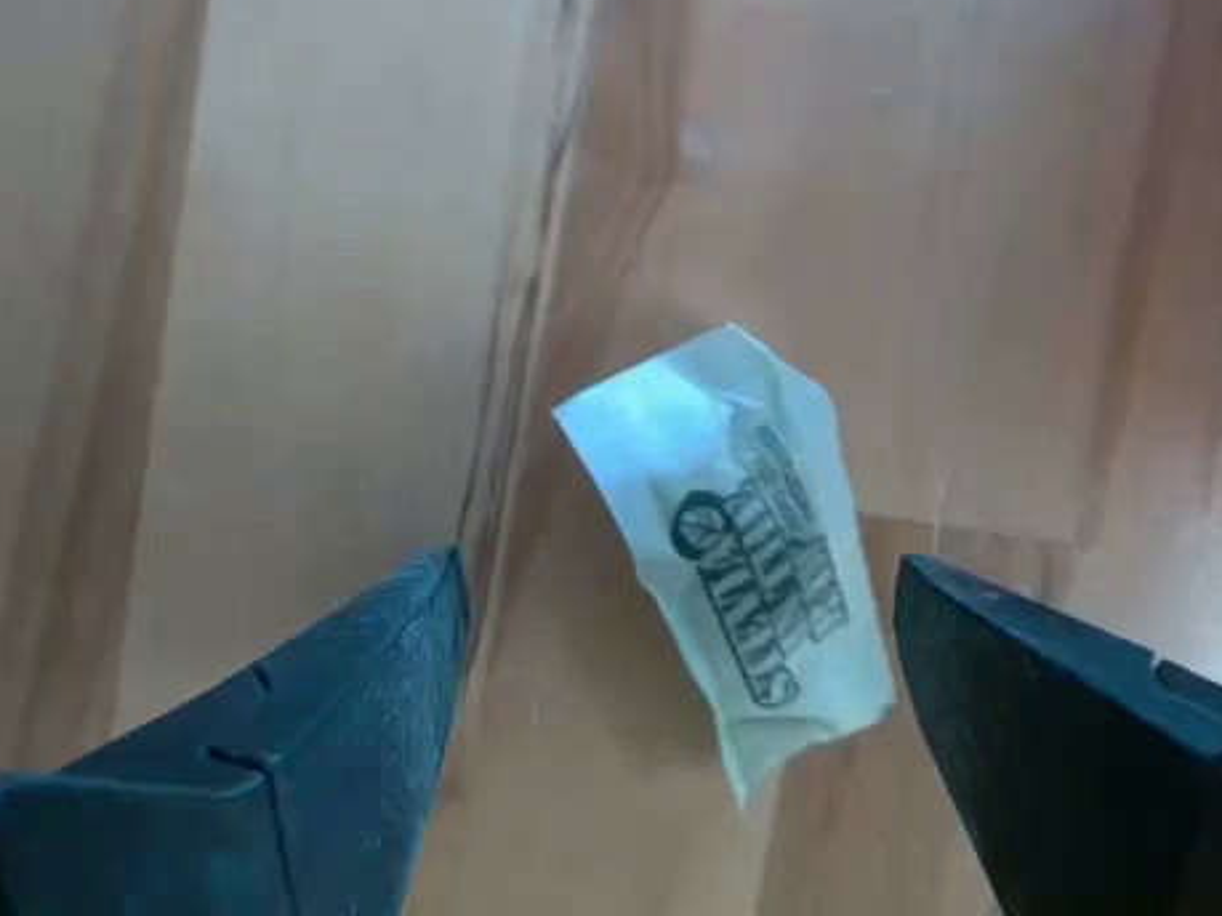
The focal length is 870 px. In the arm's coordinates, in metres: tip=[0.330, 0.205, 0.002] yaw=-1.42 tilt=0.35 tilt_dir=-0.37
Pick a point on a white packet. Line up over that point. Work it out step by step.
White packet: at (741, 576)
Going straight down, the gripper lands at: (689, 590)
Error right in the picture ~ 0.006 m
Error up in the picture ~ 0.001 m
Picture right, in the arm's axes = (cos(yaw), sin(yaw)) = (cos(-1.42), sin(-1.42)) = (0.150, -0.989)
Picture up, in the arm's axes = (-sin(yaw), cos(yaw)) = (0.989, 0.150)
Move = error right * picture right + error up * picture up = 0.006 * (0.150, -0.989) + 0.001 * (0.989, 0.150) = (0.002, -0.006) m
New position = tip + move = (0.330, 0.205) + (0.002, -0.006) = (0.332, 0.199) m
Length of the move = sqrt(0.002**2 + (-0.006)**2) = 0.006 m
Already lined up (within 0.02 m)? 0.006 < 0.02, so yes
